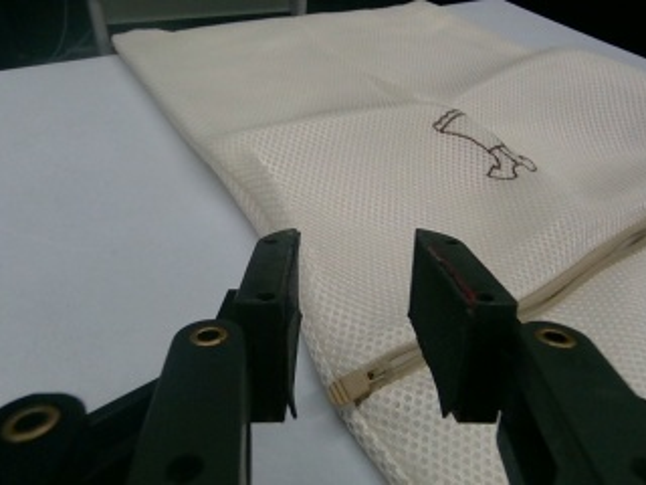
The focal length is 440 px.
Looking at this photo, what's the depth of pixel x=128, y=51?
Answer:
Around 36.9 cm.
Looking at this photo, what's the depth of pixel x=154, y=332?
Answer:
Around 19.8 cm.
Verify: pixel x=146, y=188 has smaller depth from the camera than pixel x=214, y=338.
Answer:
No.
Compute the depth of pixel x=499, y=330 in camera coordinates.
Answer:
Around 7.5 cm.
From where this photo was taken, how far away is pixel x=5, y=273?
Answer:
Around 20.9 cm.
